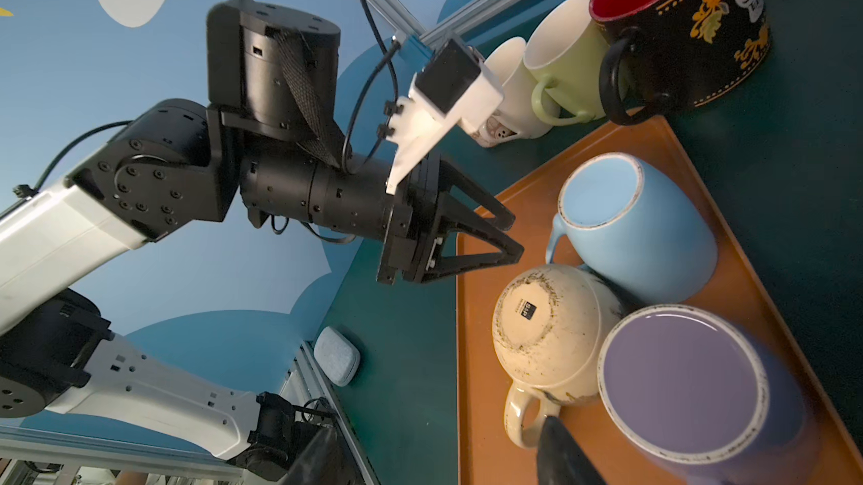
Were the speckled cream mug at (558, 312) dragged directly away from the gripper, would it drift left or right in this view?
right
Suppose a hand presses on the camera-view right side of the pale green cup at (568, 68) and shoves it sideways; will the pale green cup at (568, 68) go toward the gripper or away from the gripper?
toward the gripper
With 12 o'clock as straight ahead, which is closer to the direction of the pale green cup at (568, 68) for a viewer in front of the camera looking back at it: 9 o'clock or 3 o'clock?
9 o'clock
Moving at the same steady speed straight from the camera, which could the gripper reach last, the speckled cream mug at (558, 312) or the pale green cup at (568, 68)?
the pale green cup
